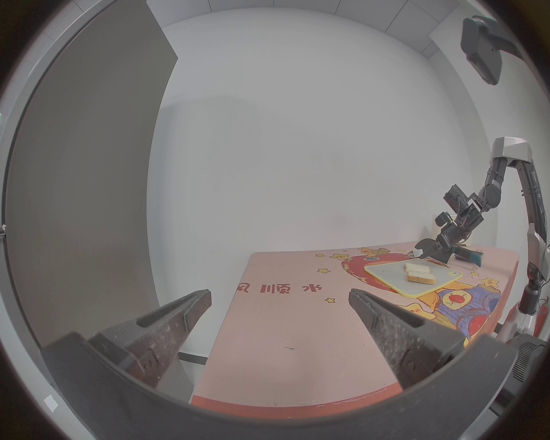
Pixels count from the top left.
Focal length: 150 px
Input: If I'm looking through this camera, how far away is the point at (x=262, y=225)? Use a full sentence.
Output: From the viewpoint of this photo, the point at (x=262, y=225) is 63.5 centimeters away.
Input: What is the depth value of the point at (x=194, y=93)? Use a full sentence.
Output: From the lens, the point at (x=194, y=93) is about 59.7 centimeters away.
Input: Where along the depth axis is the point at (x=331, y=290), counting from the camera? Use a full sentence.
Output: From the viewpoint of this photo, the point at (x=331, y=290) is 29.6 centimeters away.
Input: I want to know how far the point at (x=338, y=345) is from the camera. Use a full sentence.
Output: The point at (x=338, y=345) lies at roughly 14.6 centimeters from the camera.
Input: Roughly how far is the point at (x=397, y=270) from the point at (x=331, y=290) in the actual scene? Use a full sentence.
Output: From the point at (x=397, y=270) to the point at (x=331, y=290) it is 23.3 centimeters.
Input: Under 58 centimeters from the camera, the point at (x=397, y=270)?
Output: Yes.
